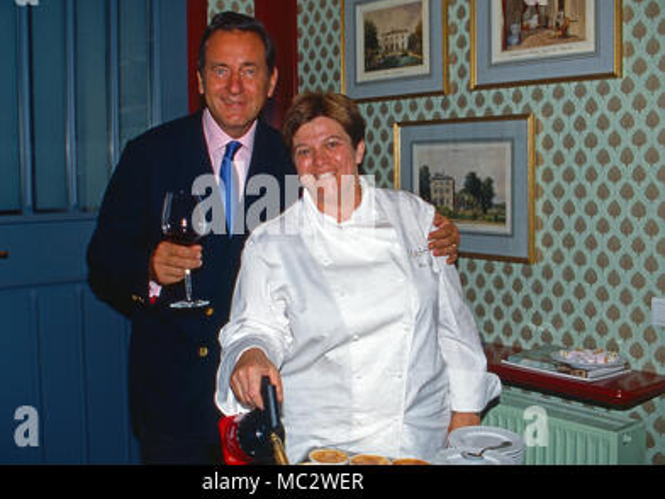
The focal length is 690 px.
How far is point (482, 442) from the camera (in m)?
1.252
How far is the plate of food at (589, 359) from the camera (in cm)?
246.7
